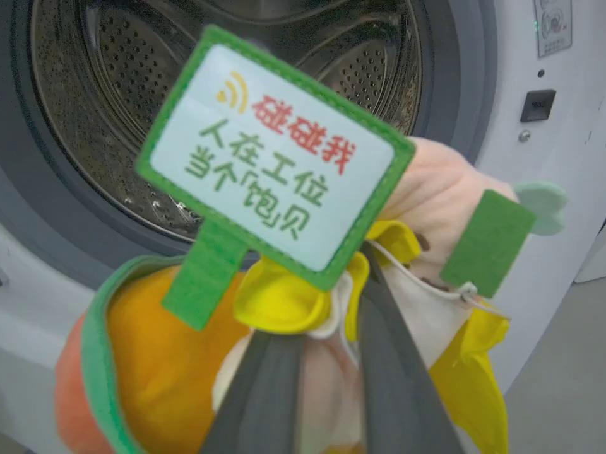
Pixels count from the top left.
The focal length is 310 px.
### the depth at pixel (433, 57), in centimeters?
21.0 centimetres

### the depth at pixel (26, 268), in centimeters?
23.9 centimetres

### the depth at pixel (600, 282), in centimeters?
62.1 centimetres

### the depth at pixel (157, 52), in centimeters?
49.8 centimetres

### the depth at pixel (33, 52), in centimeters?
23.4 centimetres

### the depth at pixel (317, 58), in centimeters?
51.7 centimetres

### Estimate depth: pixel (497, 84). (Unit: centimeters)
19.2 centimetres

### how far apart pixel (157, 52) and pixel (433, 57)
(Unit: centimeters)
45.9 centimetres

